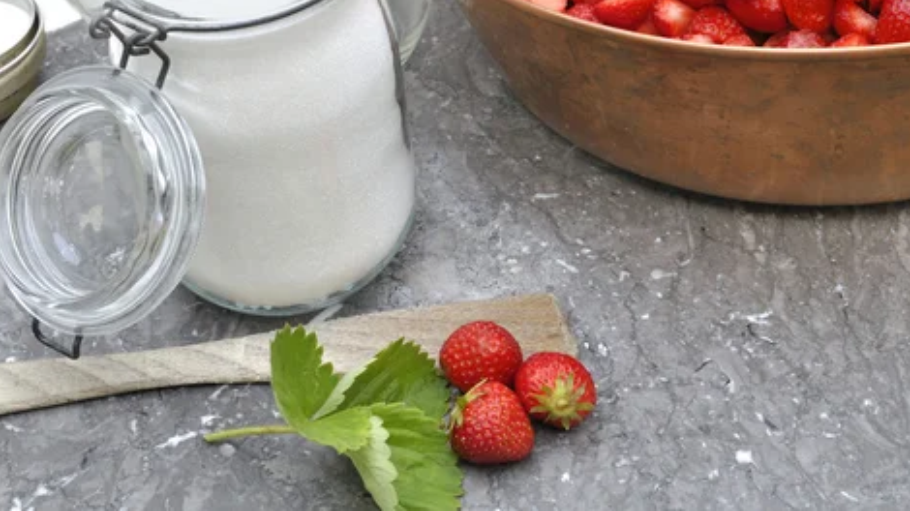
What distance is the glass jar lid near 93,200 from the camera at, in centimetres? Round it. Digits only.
81
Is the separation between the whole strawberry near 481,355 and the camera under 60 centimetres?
No
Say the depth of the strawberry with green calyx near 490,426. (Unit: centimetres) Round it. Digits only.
78
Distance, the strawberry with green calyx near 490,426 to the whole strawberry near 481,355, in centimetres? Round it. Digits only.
3
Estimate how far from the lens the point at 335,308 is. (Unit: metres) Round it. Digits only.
0.87
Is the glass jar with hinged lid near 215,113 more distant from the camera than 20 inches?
Yes
